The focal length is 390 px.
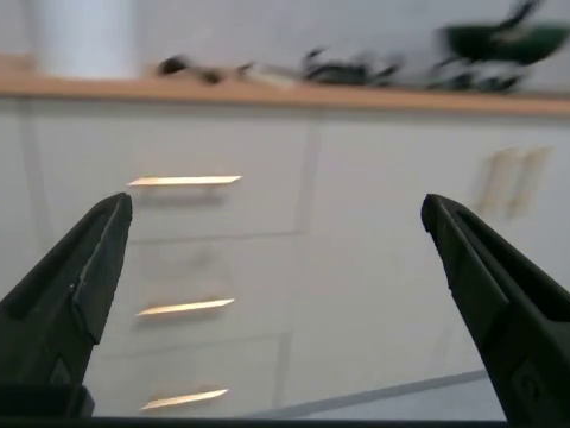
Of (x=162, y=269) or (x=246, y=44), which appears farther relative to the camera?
(x=246, y=44)

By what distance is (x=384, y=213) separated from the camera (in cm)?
80.7

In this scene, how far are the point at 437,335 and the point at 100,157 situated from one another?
0.953 metres

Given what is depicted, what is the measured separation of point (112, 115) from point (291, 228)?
371 mm

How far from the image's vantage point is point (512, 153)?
84.4 cm

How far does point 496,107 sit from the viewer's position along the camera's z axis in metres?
0.753

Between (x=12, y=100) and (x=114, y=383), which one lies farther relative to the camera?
(x=114, y=383)

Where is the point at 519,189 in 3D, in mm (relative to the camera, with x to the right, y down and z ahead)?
(522, -55, 909)

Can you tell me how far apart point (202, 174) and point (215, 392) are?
1.753 feet

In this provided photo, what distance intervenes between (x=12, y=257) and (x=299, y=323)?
1.894 ft

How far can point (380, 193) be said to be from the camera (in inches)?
30.78

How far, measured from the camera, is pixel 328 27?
1183 millimetres

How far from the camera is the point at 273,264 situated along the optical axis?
0.760 m

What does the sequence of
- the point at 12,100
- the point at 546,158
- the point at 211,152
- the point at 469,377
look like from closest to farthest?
the point at 12,100 → the point at 211,152 → the point at 546,158 → the point at 469,377

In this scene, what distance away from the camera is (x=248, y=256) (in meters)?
0.729

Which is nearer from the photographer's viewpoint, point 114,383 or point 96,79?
point 96,79

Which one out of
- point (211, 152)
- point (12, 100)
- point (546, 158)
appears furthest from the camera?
point (546, 158)

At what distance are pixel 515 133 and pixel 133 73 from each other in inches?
29.33

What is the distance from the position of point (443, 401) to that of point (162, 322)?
796 mm

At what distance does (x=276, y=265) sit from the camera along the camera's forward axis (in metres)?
0.764

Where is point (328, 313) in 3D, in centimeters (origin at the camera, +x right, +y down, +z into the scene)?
(9.6, 22.6, 89.1)

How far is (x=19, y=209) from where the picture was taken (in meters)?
0.535

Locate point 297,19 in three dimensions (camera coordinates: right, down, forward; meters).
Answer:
(0.035, -0.570, 1.137)
